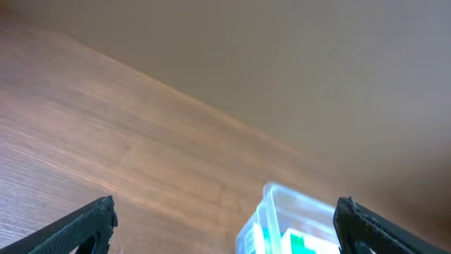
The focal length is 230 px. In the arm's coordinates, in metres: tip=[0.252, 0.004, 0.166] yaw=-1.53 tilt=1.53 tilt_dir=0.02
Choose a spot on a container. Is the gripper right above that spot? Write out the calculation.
Container: at (289, 226)
Where the gripper would land: below the picture
Offset right in the picture ≈ 0.165 m
Offset up in the picture ≈ 0.137 m
Picture right, in the arm's axes = (cos(yaw), sin(yaw)) = (cos(-1.53), sin(-1.53)) = (0.041, -0.999)
Picture up, in the arm's axes = (-sin(yaw), cos(yaw)) = (0.999, 0.041)
Move = offset right × picture right + offset up × picture up = 0.165 × (0.041, -0.999) + 0.137 × (0.999, 0.041) = (0.144, -0.159) m
Target = tip + move = (0.252, 0.004) + (0.144, -0.159) = (0.396, -0.155) m
Length of the move = √(0.144² + (-0.159)²) = 0.215 m
Lined up (within 0.02 m)? 0.215 ≥ 0.02, so no
